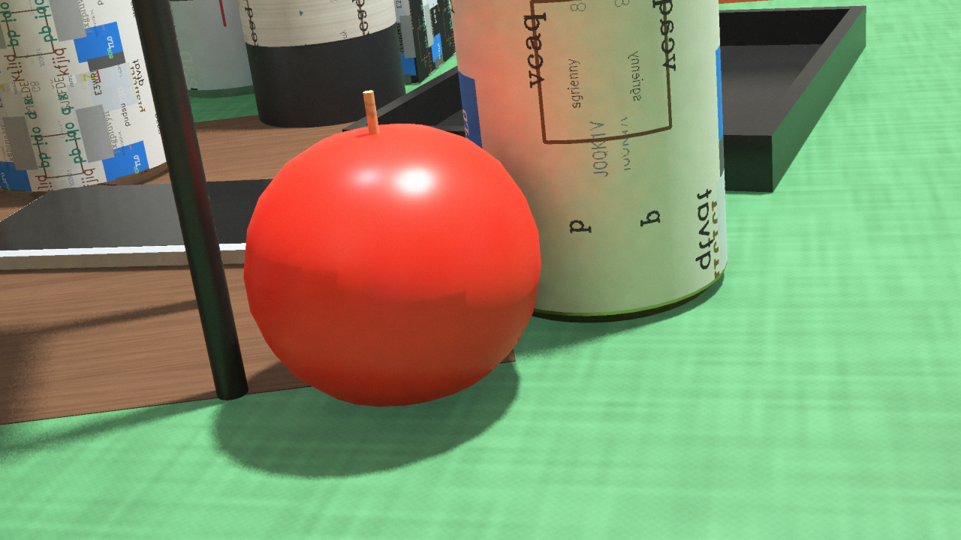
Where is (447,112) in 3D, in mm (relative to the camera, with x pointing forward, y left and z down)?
(552, 15, -73)

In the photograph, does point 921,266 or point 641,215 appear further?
point 921,266

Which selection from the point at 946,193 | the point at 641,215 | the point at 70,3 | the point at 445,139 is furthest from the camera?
the point at 70,3

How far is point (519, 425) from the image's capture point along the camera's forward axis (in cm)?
28.5

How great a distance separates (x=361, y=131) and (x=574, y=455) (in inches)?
3.65

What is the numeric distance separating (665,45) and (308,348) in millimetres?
119

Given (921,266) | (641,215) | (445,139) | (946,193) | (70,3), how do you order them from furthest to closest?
(70,3) > (946,193) > (921,266) > (641,215) > (445,139)

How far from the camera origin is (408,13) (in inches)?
24.63

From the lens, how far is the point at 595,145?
1.017ft

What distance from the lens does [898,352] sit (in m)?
0.299

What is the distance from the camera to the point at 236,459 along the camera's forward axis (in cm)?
28.5

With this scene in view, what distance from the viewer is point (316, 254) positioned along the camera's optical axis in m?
0.265

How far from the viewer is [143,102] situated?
1.668 ft

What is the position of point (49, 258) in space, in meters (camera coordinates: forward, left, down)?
(0.421, 0.152, -0.004)

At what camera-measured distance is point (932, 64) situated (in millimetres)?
561

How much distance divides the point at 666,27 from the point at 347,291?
0.109m

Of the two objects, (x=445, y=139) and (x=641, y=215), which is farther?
(x=641, y=215)

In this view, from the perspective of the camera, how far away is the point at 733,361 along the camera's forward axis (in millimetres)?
304

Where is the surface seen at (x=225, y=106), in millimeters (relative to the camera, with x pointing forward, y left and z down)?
(643, 138, -89)

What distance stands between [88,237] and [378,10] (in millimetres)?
205

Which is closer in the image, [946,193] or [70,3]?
[946,193]

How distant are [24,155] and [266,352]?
0.215m

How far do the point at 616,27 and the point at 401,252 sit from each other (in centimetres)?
8.5
